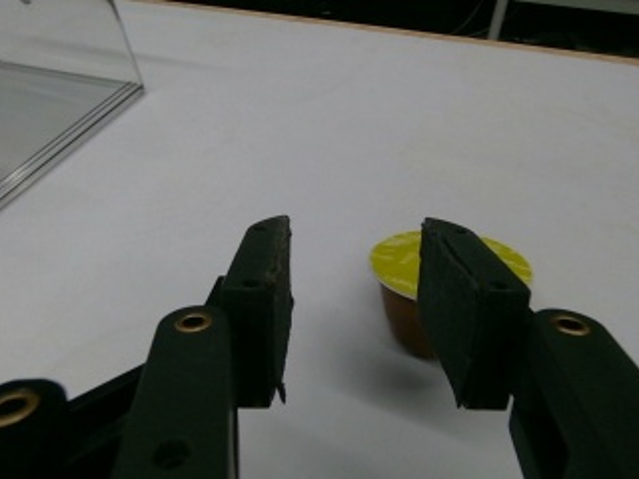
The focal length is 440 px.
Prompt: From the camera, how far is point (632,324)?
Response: 170 millimetres.

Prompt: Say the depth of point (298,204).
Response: 223 millimetres.

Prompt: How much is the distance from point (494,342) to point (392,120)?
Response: 215 millimetres.

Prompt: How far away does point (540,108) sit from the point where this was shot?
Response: 276 millimetres.

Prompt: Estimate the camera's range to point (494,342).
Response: 78 millimetres.

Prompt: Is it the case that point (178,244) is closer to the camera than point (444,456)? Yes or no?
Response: No.

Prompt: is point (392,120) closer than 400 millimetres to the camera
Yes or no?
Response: Yes.

